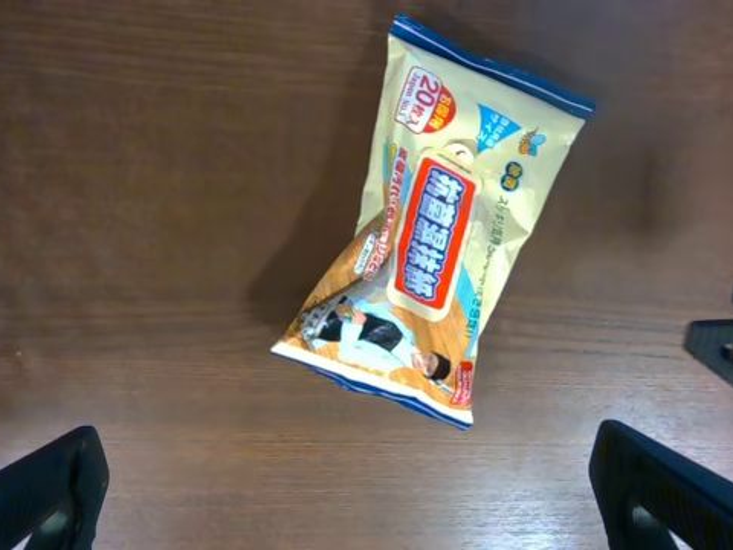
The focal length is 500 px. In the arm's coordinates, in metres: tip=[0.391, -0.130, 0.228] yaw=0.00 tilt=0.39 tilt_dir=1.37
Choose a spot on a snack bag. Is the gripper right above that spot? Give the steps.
Snack bag: at (478, 124)
Spot straight below the gripper: (325, 309)
Error right in the image ≈ 0.094 m
Error up in the image ≈ 0.111 m
Image right, in the arm's axes = (cos(yaw), sin(yaw)) = (cos(0.00), sin(0.00)) = (1.000, 0.000)
Image up, in the arm's axes = (-sin(yaw), cos(yaw)) = (0.000, 1.000)
Move = error right × image right + error up × image up = 0.094 × (1.000, 0.000) + 0.111 × (0.000, 1.000) = (0.094, 0.111) m
Goal = tip + move = (0.391, -0.130) + (0.094, 0.111) = (0.485, -0.019) m
Length of the move = √(0.094² + 0.111²) = 0.145 m
Lined up (within 0.02 m)? 0.145 ≥ 0.02, so no
